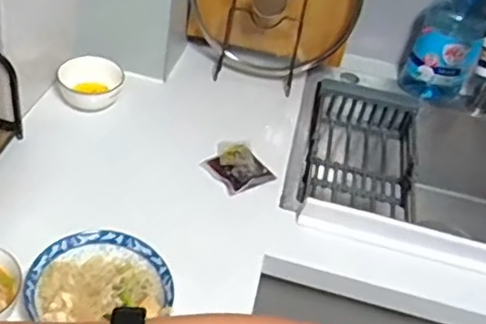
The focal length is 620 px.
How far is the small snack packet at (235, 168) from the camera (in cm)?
100.9
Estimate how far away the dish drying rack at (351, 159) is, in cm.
116.7
